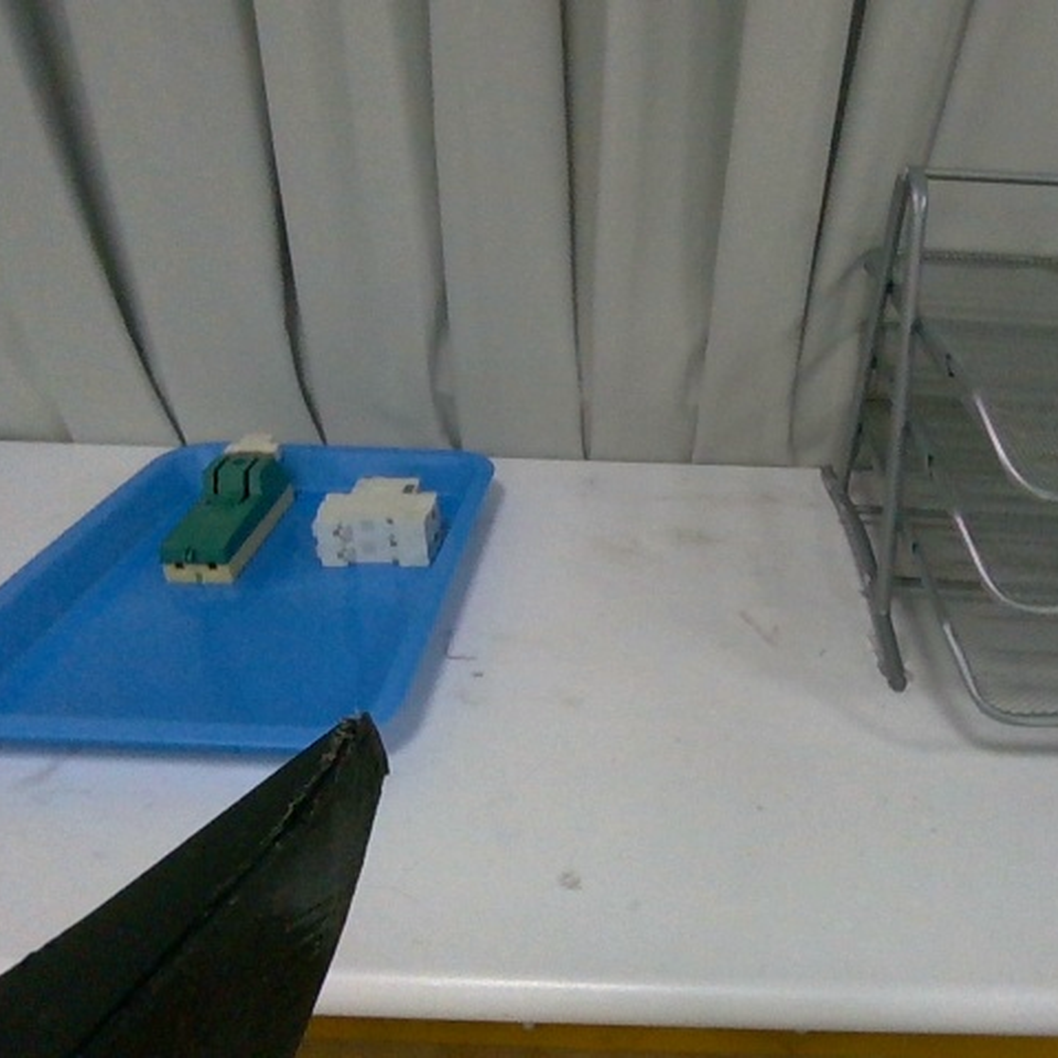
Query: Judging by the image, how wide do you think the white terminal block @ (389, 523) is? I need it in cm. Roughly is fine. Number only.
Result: 8
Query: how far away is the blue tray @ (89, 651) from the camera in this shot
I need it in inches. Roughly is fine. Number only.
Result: 20
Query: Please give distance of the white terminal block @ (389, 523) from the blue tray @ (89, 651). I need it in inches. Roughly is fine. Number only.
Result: 7
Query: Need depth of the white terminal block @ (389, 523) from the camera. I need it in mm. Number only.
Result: 591
